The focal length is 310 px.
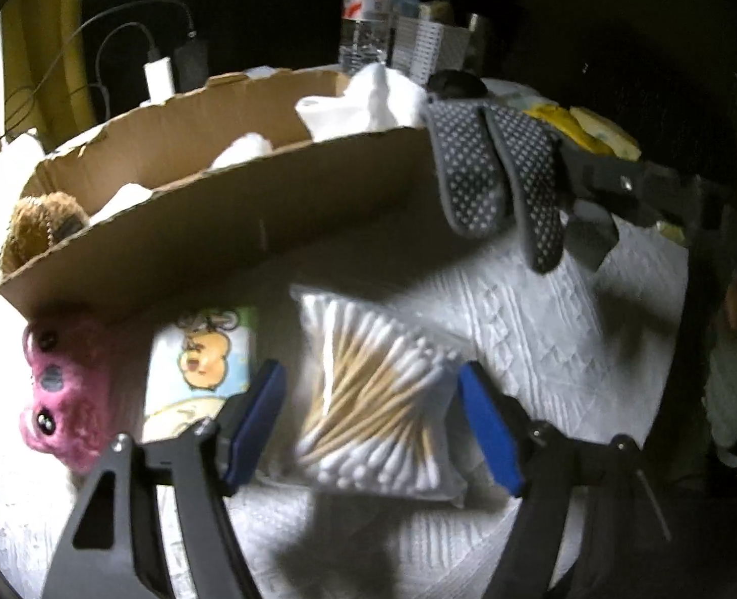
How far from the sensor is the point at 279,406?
101 mm

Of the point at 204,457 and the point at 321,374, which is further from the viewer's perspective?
the point at 321,374

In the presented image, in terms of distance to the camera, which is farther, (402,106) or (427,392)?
(402,106)

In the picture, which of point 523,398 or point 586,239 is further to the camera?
point 523,398

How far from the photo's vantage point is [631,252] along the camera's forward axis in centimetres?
23.7

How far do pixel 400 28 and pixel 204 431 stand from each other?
0.567 metres

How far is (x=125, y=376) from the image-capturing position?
4.57 inches

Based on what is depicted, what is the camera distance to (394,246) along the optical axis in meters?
0.189

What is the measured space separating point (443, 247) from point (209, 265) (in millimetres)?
142

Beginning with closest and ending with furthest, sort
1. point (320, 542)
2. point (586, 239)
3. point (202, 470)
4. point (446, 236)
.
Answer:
point (202, 470) < point (320, 542) < point (586, 239) < point (446, 236)

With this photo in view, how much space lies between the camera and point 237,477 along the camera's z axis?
64 mm

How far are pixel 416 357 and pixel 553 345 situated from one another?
10.9cm

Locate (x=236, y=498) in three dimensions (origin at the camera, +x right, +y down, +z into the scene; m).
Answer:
(-0.054, 0.082, 0.100)

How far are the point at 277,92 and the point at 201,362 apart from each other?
0.209 meters

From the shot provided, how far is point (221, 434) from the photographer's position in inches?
2.75

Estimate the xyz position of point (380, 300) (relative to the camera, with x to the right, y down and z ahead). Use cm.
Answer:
(0.6, 0.1, 16.5)

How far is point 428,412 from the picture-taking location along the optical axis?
4.18 inches

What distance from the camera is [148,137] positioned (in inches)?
6.23

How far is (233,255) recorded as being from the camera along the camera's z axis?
0.152 m

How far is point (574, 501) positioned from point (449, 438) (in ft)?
0.280

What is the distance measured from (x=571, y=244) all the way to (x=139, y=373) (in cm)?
22.2

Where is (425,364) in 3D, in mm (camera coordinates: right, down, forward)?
(21, 24, 110)

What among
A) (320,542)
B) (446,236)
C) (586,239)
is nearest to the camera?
(320,542)
